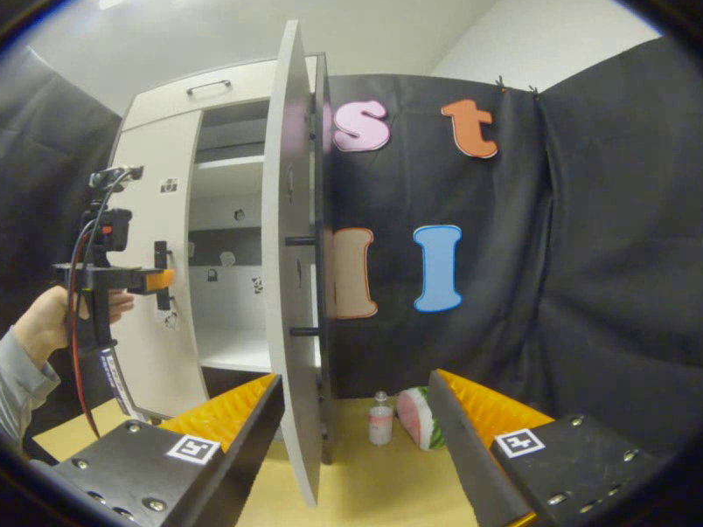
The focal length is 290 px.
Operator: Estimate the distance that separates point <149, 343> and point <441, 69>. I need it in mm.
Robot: about 2713 mm
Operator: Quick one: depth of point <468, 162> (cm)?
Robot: about 84 cm
